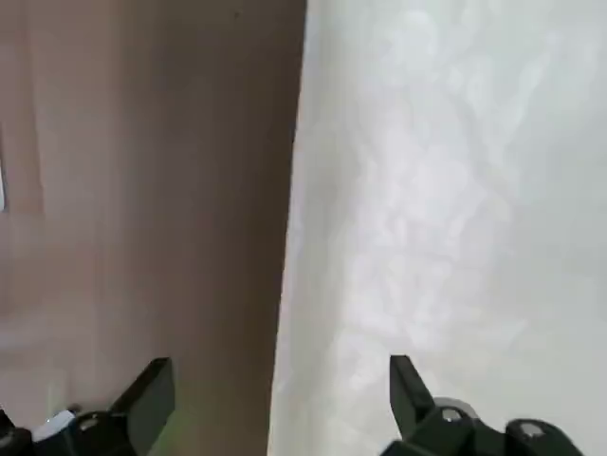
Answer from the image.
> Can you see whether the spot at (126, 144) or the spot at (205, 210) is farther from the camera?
the spot at (126, 144)
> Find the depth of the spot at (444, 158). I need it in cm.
around 24.4 cm
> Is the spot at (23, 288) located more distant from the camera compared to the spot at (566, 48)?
yep
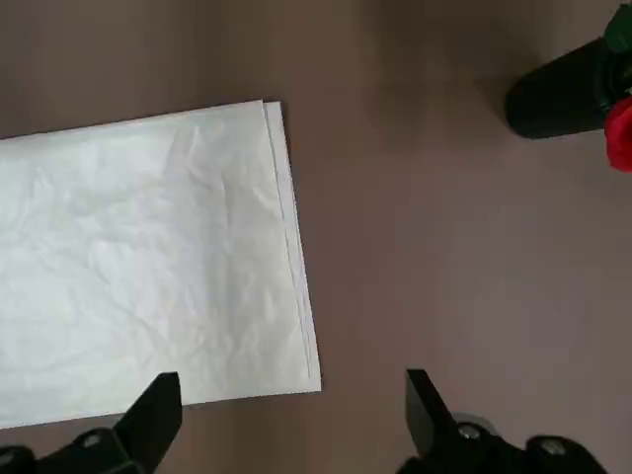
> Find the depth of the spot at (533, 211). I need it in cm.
around 58.2 cm
